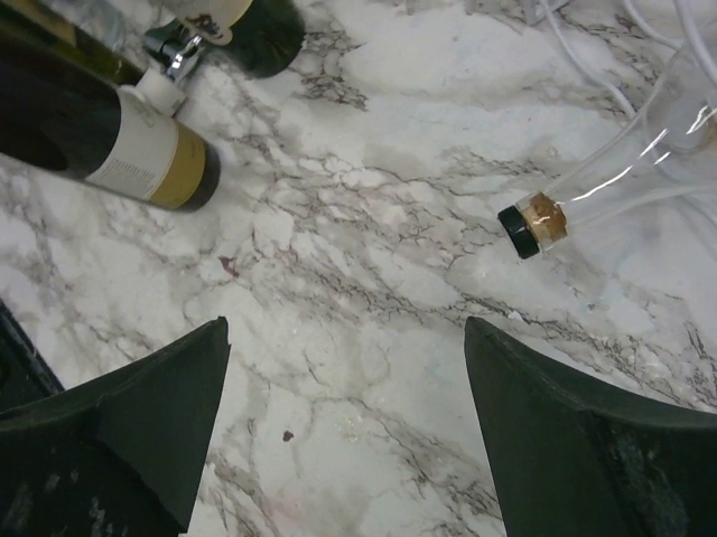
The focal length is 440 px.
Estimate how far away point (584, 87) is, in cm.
28.2
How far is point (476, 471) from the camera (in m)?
0.276
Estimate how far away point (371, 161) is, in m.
0.334
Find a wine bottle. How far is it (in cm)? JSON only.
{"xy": [73, 125], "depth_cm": 26.9}
